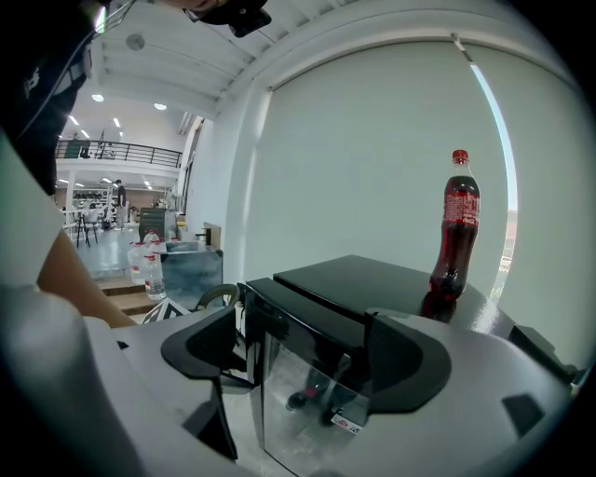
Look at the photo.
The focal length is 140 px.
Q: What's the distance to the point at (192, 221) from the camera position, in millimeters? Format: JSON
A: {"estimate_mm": 2120}
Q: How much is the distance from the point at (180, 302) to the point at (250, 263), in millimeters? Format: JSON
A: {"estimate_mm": 713}
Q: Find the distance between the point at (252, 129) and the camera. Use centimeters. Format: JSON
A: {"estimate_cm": 109.5}
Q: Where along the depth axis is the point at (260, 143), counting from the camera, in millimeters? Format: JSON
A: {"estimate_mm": 1157}
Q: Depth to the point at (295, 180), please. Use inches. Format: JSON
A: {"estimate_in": 35.5}
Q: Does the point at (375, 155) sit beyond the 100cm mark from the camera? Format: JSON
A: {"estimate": false}
